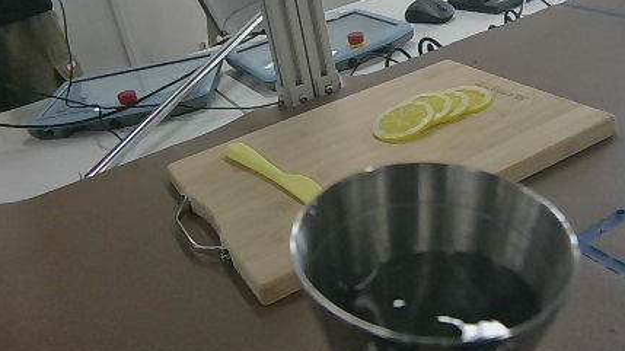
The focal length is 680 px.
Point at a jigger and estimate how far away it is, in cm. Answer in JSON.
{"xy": [436, 270], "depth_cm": 20.6}
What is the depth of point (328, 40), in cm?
73.6
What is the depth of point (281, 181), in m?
0.550
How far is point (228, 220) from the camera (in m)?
0.516
